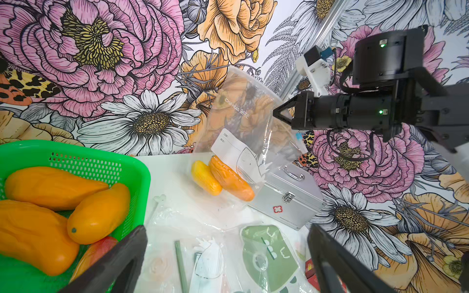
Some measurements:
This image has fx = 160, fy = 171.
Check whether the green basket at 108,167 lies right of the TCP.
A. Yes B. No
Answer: B
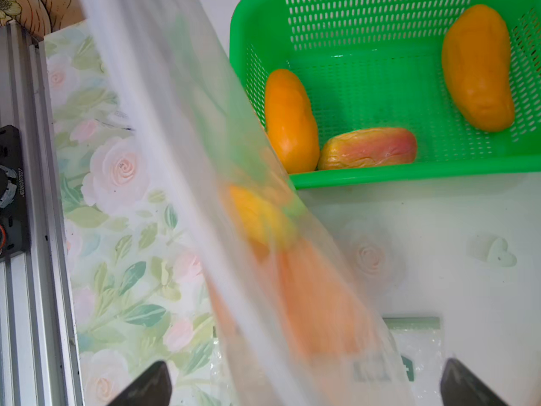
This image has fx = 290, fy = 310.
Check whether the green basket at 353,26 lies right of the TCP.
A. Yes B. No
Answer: A
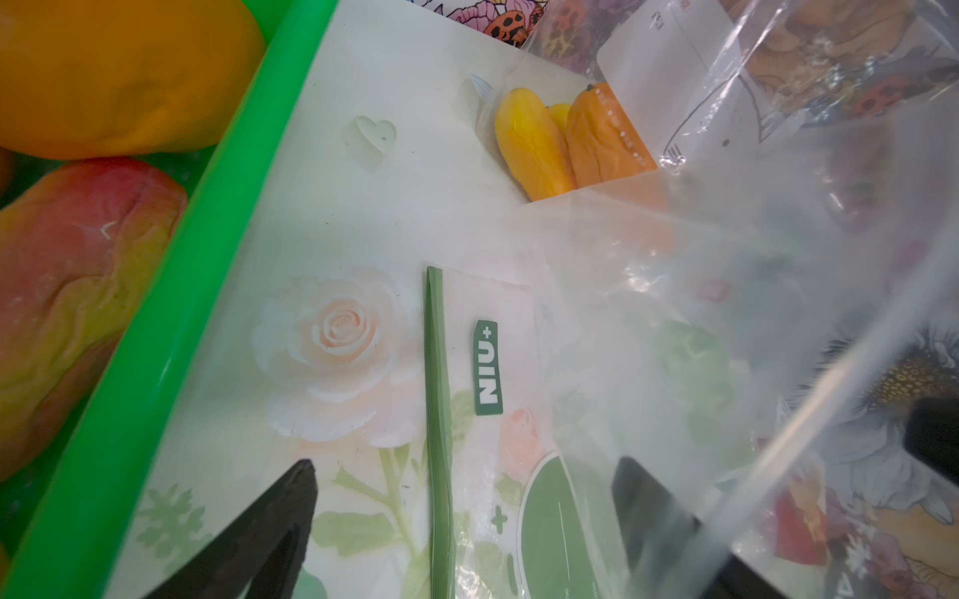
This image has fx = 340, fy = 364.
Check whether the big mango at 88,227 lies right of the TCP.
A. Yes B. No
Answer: B
